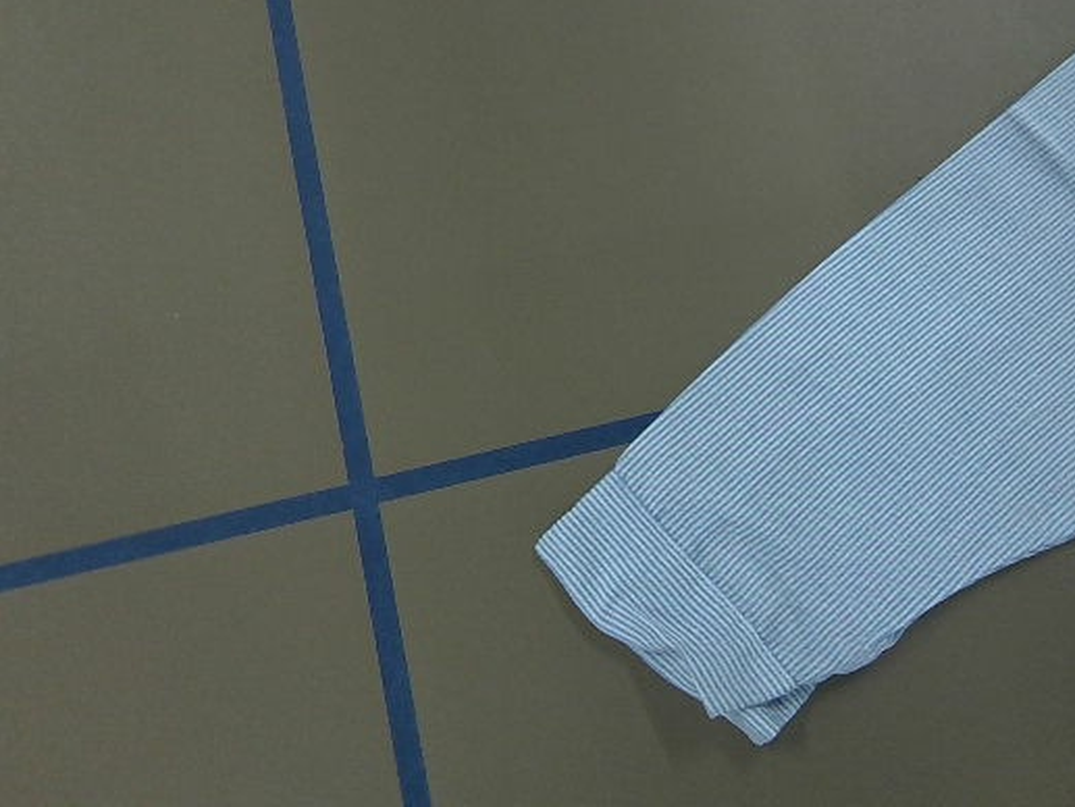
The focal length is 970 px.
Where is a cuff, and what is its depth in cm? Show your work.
Pixel: (618, 566)
Endpoints: (570, 511), (775, 733)
Apparent size = √((775 − 570)² + (733 − 511)²) = 302 px
Physical size ≈ 11.2 cm
Distance = focal length × physical size ÷ apparent size = 970 × 11.2 ÷ 302 = 36.0 cm
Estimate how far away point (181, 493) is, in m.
0.371
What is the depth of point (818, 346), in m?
0.401
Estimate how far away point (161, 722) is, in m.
0.351
